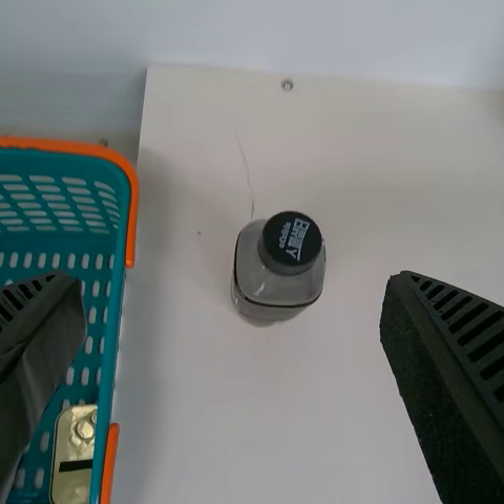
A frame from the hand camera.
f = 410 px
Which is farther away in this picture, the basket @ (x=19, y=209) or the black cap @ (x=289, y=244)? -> basket
